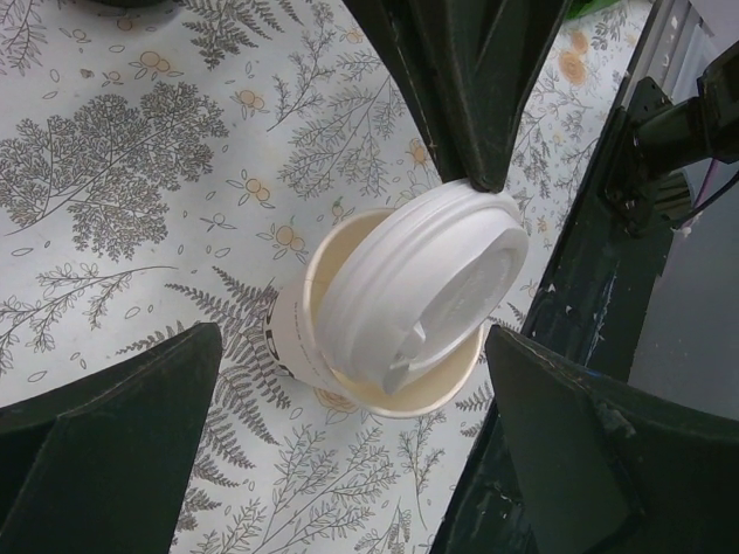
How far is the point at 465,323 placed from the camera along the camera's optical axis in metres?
0.19

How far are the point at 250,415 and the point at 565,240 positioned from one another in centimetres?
31.6

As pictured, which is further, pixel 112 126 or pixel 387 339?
pixel 112 126

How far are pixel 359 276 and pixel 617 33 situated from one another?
0.57m

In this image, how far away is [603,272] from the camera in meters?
0.44

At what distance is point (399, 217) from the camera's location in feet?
0.46

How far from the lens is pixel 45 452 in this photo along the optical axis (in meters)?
0.07

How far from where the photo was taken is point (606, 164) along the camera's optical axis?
47.0 centimetres

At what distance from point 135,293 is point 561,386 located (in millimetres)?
223

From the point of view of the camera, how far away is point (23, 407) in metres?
0.08

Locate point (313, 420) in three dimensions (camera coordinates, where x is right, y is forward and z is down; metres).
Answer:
(-0.034, 0.278, 0.087)

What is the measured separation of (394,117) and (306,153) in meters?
0.08

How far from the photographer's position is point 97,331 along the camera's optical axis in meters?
0.23

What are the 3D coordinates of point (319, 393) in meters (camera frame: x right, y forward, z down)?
(-0.031, 0.283, 0.072)

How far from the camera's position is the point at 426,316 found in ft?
0.49

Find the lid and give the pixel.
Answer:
[420, 276]

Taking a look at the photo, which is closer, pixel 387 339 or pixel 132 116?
pixel 387 339

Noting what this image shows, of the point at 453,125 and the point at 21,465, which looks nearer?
the point at 21,465
